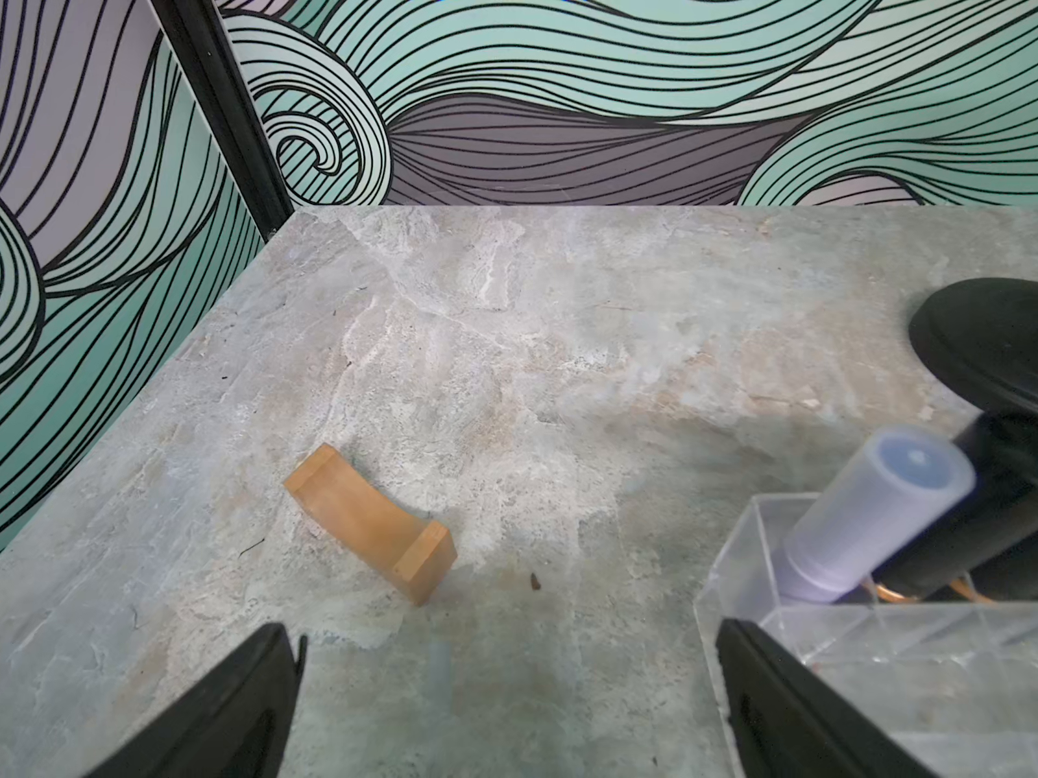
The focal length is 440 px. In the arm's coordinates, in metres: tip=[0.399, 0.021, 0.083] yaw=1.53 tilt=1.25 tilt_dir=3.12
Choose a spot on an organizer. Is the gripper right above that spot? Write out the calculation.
Organizer: at (1000, 687)
Where the gripper would land: (521, 720)
Gap right in the image ≈ 0.164 m
Gap up in the image ≈ 0.007 m
Image right, in the arm's axes = (cos(yaw), sin(yaw)) = (cos(1.53), sin(1.53)) = (0.041, 0.999)
Image up, in the arm's axes = (-sin(yaw), cos(yaw)) = (-0.999, 0.041)
Move = gap right × image right + gap up × image up = 0.164 × (0.041, 0.999) + 0.007 × (-0.999, 0.041) = (0.000, 0.164) m
Target = tip + move = (0.399, 0.021) + (0.000, 0.164) = (0.399, 0.185) m
Distance to move = √(0.000² + 0.164²) = 0.164 m
Lined up (within 0.02 m)? 0.164 ≥ 0.02, so no
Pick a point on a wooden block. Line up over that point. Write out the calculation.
Wooden block: at (403, 544)
Where the gripper would land: (521, 720)
Gap right in the image ≈ -0.045 m
Gap up in the image ≈ 0.054 m
Image right, in the arm's axes = (cos(yaw), sin(yaw)) = (cos(1.53), sin(1.53)) = (0.041, 0.999)
Image up, in the arm's axes = (-sin(yaw), cos(yaw)) = (-0.999, 0.041)
Move = gap right × image right + gap up × image up = -0.045 × (0.041, 0.999) + 0.054 × (-0.999, 0.041) = (-0.056, -0.043) m
Target = tip + move = (0.399, 0.021) + (-0.056, -0.043) = (0.343, -0.022) m
Distance to move = √((-0.056)² + (-0.043)²) = 0.071 m
Lined up already (within 0.02 m)? 0.071 ≥ 0.02, so no
